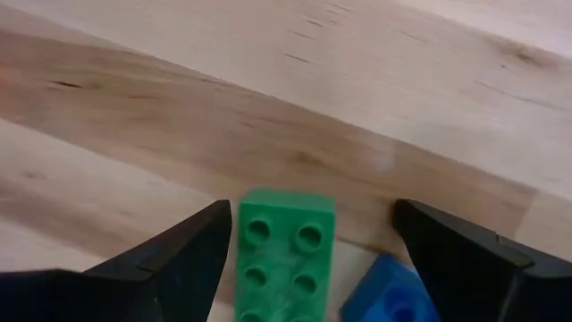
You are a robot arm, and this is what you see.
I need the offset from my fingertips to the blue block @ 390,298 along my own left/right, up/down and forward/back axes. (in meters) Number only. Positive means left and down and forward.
(-0.024, 0.025, -0.018)
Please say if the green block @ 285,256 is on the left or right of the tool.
left
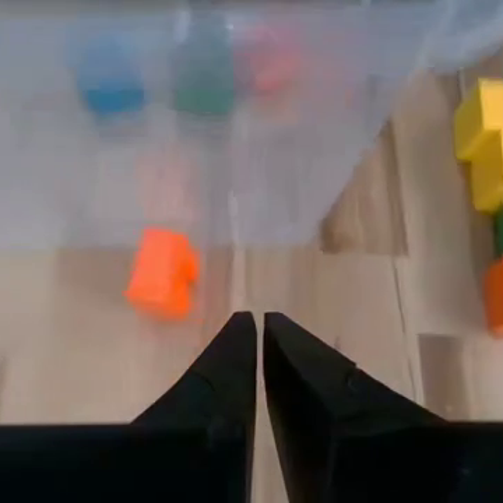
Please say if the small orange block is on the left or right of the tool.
left
